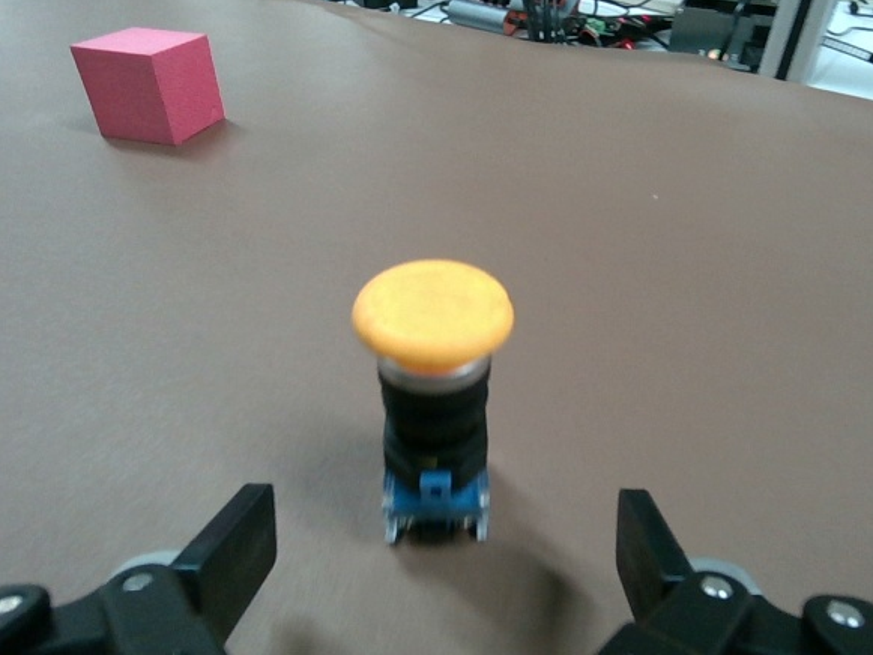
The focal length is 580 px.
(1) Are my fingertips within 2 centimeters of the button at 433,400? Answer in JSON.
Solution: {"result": false}
